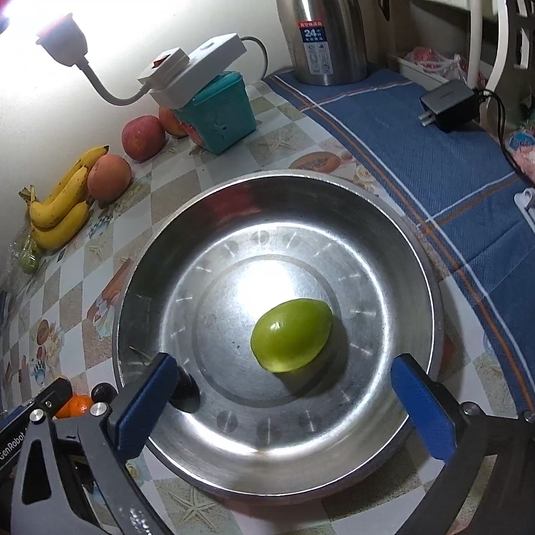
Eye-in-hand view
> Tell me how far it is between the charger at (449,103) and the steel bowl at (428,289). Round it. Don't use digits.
nine inches
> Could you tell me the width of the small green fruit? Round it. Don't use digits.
two inches
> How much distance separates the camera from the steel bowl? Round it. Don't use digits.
five inches
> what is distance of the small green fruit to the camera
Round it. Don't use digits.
five inches
